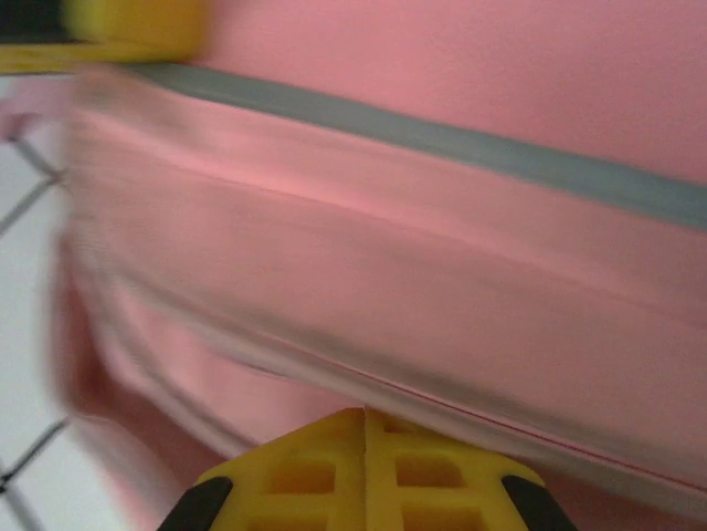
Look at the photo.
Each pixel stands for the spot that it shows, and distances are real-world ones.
est. distance the point at (493, 429) to the point at (445, 328) - 2 cm.
depth reading for the point at (536, 444) - 8 cm.
the point at (556, 425) camera distance - 8 cm.
distance camera to the point at (493, 429) - 8 cm.
3D distance between the point at (581, 489) and the point at (536, 444) - 1 cm.
lens-to-point at (472, 344) distance - 9 cm.
estimated 3D distance, the point at (556, 425) to the point at (472, 344) - 2 cm.
measured depth of the point at (581, 489) - 8 cm.
